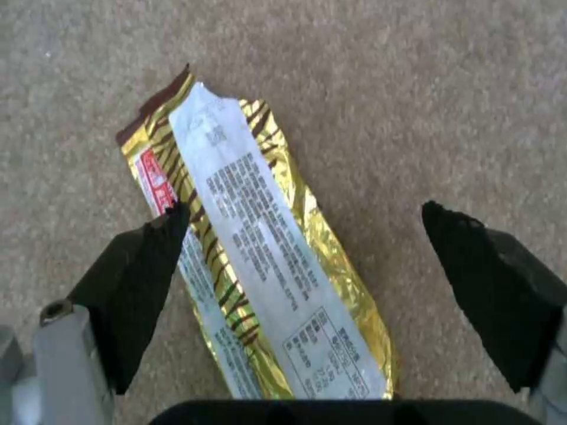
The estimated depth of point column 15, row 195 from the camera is 146 mm.
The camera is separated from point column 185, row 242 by 135 mm.
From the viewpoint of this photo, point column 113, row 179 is 151 mm away.
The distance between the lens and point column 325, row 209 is 155 mm.
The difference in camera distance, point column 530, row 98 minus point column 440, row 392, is 32 mm.
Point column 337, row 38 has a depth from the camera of 173 mm.
